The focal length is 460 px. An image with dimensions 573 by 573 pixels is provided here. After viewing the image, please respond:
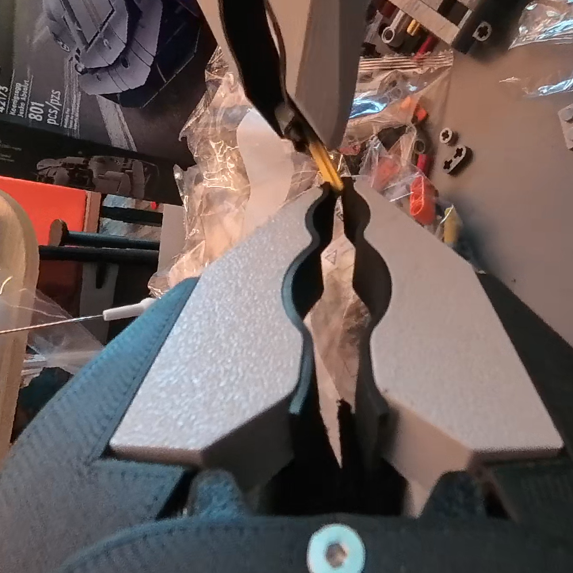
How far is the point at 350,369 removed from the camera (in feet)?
0.756

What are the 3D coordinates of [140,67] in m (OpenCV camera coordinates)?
(-0.141, -0.223, 0.460)

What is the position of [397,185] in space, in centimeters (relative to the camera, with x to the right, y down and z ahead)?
(5.4, -4.9, 20.8)

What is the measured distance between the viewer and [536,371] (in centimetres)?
7.2

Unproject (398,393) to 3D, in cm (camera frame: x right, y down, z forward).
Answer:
(1.8, 1.6, 7.1)

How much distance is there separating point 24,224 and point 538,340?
10.70 inches

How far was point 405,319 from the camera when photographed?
0.083 m

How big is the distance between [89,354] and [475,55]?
0.823ft

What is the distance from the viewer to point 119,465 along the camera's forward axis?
68 millimetres

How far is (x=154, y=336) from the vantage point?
0.086 m

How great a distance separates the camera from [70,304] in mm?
1295

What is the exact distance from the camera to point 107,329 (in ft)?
4.451

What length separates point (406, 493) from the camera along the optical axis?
19.9cm

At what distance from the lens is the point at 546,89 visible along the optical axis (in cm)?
15.9
